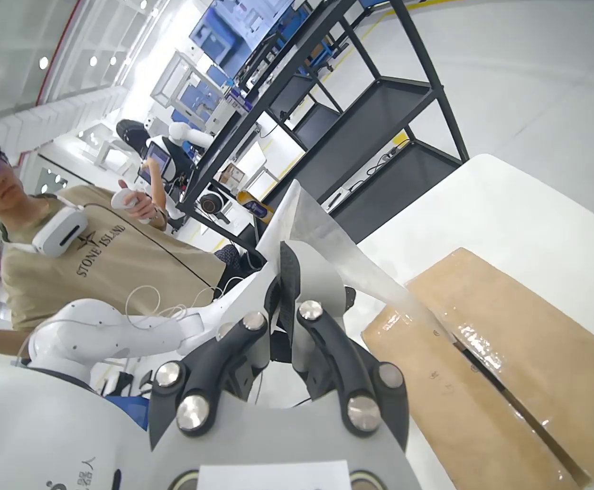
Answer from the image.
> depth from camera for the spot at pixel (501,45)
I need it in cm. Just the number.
138
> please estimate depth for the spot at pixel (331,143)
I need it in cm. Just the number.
94
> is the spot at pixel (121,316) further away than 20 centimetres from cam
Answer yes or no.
Yes.
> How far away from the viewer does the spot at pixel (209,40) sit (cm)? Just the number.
322
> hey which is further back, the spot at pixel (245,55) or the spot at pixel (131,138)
spot at pixel (245,55)
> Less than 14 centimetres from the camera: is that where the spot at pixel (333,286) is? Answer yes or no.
Yes.
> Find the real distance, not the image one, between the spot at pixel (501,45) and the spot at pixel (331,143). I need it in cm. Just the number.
159
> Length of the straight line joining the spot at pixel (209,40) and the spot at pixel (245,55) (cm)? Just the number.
56
